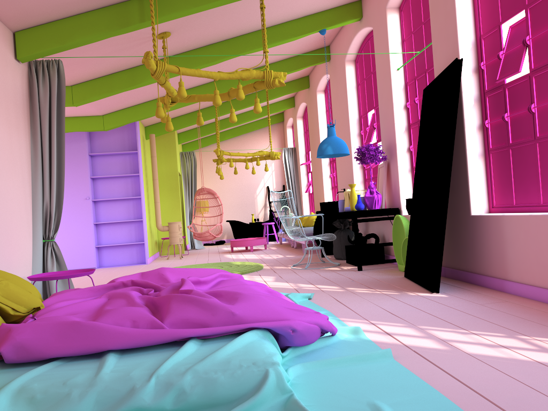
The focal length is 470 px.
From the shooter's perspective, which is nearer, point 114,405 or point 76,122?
point 114,405

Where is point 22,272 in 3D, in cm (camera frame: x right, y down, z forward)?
(-249, 61, 469)

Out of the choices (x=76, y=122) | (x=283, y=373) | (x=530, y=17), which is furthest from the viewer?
(x=76, y=122)

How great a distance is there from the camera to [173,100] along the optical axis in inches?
245

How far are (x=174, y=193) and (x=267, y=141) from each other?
4674mm

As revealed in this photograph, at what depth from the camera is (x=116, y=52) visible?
628 centimetres

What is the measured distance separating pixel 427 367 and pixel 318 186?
8957 mm

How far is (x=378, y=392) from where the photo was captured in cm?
222

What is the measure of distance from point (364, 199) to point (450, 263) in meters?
1.83

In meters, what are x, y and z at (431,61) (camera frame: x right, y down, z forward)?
(1.94, -1.84, 5.84)

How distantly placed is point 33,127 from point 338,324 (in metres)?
3.94

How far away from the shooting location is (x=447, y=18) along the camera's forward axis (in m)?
4.98

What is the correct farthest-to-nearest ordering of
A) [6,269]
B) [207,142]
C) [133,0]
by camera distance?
[207,142]
[133,0]
[6,269]

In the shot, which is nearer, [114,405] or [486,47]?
[114,405]

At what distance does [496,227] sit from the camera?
4392 mm

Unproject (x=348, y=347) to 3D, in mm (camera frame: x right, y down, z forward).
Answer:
(466, 854, 2966)

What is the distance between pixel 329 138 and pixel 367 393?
5526 mm

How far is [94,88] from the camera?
6944 mm

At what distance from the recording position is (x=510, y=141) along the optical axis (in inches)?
174

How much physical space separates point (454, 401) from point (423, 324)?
1.37 metres

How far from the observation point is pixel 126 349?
2.47 meters

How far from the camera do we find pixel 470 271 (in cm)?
490

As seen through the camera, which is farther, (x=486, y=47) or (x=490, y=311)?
(x=486, y=47)
